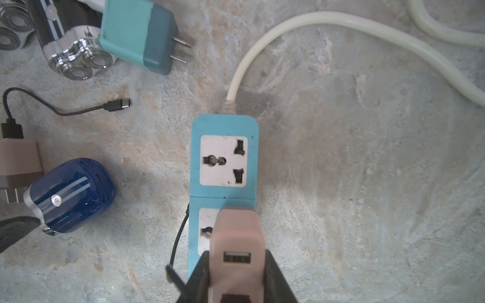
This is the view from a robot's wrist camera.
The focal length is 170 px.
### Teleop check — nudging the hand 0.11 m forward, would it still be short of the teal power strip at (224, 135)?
No.

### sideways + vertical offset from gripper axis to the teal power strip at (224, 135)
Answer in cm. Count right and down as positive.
[-0.8, -5.1]

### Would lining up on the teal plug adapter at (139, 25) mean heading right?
No.

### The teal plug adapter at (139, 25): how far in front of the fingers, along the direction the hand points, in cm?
9.1

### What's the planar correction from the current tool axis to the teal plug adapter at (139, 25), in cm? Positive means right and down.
[-7.2, -11.5]

